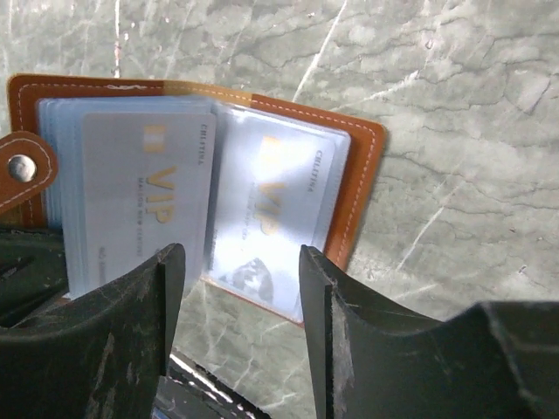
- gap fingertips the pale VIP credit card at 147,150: 56 mm.
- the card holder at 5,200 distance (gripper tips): 88 mm.
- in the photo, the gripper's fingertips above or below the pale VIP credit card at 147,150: Below.
